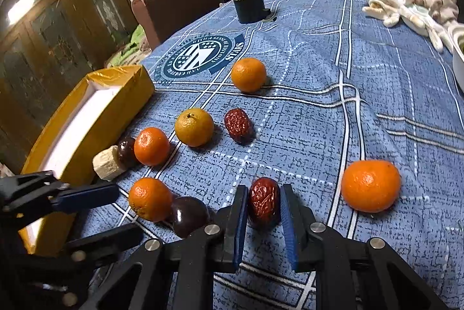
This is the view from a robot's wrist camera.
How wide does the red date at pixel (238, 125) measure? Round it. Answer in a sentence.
The red date at pixel (238, 125) is approximately 2 cm in width.
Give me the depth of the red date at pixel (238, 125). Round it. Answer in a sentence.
Seen from the camera, the red date at pixel (238, 125) lies at a depth of 15 cm.
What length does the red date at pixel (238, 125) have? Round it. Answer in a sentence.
The estimate for the length of the red date at pixel (238, 125) is 3 cm.
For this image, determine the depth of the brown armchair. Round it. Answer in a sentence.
From where the picture was taken, the brown armchair is about 100 cm away.
